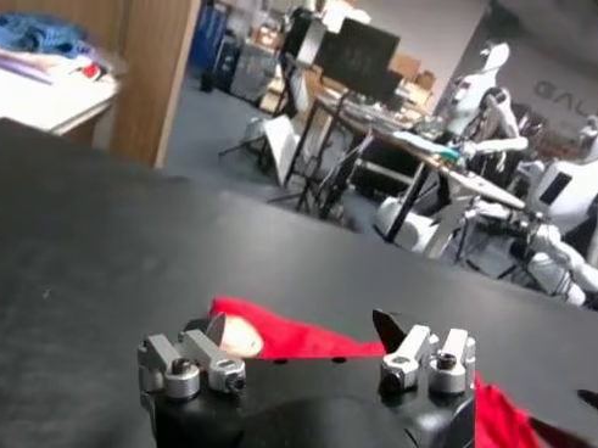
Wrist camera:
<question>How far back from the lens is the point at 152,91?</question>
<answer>95 cm</answer>
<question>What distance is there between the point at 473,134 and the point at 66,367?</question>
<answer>292 cm</answer>
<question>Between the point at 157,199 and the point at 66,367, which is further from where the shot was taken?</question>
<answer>The point at 157,199</answer>
